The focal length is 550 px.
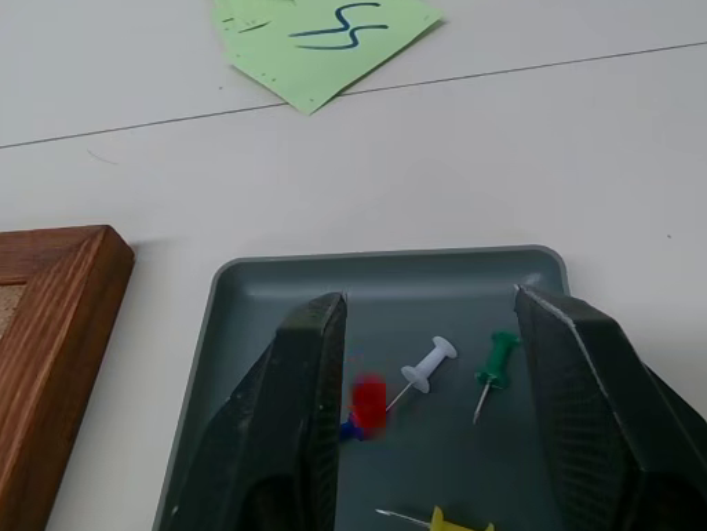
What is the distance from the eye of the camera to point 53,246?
174mm

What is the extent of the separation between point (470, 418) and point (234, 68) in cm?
18.4

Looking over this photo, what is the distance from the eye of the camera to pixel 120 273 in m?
0.18

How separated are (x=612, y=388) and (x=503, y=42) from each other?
198 mm

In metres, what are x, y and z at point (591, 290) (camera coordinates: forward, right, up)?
(0.155, 0.070, -0.007)

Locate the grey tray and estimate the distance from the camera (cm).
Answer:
[386, 266], 16.2 cm

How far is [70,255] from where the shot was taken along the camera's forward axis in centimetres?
17.0

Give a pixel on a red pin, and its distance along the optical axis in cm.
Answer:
(368, 403), 14.2 cm

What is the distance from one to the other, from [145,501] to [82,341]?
50mm

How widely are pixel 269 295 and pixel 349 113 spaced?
8.5 cm

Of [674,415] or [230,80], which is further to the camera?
[230,80]

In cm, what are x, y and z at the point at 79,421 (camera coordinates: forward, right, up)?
(15.5, -7.6, -4.3)

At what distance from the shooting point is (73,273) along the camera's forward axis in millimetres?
166

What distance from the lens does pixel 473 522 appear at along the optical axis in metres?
0.12

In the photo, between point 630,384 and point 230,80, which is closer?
point 630,384

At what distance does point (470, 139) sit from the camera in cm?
19.5

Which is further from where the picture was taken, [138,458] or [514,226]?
[514,226]

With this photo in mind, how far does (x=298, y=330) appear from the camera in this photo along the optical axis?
0.252 feet

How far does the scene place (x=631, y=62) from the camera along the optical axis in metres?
0.21
